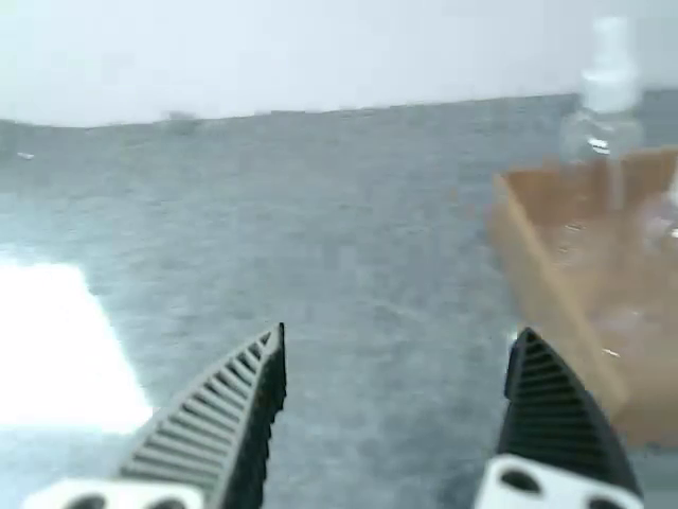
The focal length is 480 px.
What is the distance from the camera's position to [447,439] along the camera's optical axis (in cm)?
24.0

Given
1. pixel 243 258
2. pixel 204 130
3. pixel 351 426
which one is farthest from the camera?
pixel 204 130

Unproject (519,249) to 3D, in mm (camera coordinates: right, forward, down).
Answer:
(109, 288, -6)

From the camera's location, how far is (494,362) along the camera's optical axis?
264mm

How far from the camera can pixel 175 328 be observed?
0.304 meters

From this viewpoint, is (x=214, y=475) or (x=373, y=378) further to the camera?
(x=373, y=378)

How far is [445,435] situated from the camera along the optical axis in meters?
0.241

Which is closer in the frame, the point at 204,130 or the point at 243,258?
the point at 243,258

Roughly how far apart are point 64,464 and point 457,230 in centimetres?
27.7

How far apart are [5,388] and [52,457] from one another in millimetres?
62

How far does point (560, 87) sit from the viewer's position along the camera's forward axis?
0.506 metres

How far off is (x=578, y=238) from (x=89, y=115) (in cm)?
51.6

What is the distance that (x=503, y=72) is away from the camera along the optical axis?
1.630 feet

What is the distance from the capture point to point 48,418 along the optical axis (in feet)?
0.885

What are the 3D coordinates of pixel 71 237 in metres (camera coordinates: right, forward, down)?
(-0.212, 0.381, -0.018)

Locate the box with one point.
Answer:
[551, 265]

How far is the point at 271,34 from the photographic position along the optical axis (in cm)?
47.9

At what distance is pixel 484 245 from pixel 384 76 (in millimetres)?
266
